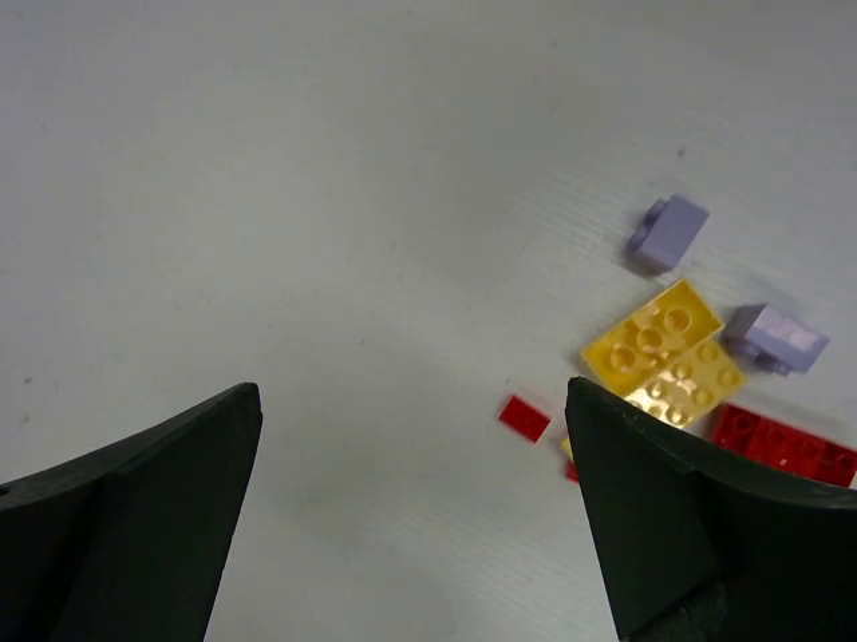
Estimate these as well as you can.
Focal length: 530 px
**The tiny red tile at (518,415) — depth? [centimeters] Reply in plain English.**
The tiny red tile at (518,415) sits 28.5 cm from the camera.

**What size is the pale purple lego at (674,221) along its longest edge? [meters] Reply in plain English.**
From one end to the other, the pale purple lego at (674,221) is roughly 0.037 m.

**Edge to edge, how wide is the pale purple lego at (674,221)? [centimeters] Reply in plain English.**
The real width of the pale purple lego at (674,221) is roughly 2.5 cm.

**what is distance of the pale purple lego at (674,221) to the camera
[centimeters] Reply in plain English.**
The distance between the lens and the pale purple lego at (674,221) is 24.9 cm.

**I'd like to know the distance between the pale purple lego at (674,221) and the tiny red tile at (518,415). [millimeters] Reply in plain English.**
The 3D distance between the pale purple lego at (674,221) and the tiny red tile at (518,415) comes to 124 mm.

